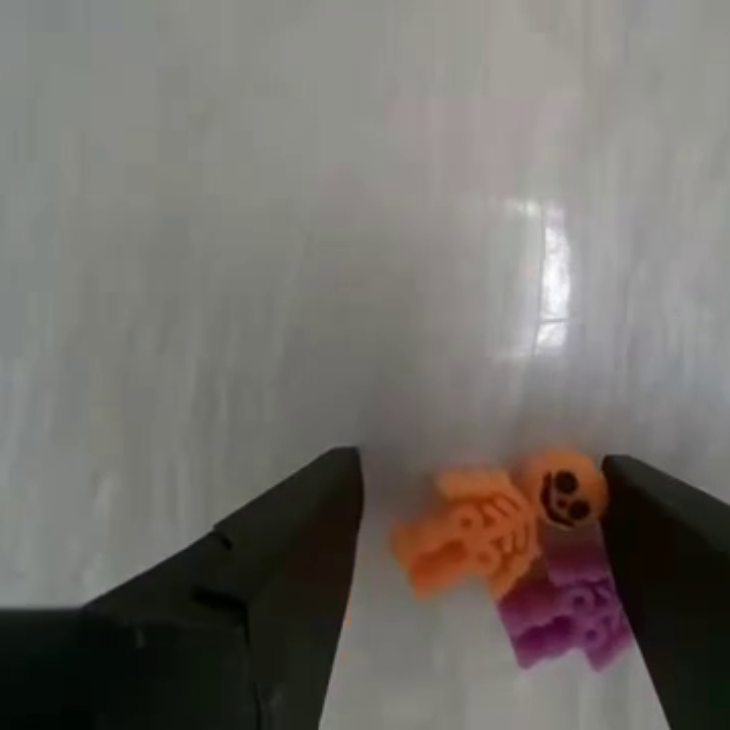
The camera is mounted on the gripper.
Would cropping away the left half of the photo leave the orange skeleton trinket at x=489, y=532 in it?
Yes.
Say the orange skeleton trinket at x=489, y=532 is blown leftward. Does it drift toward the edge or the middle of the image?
The middle.
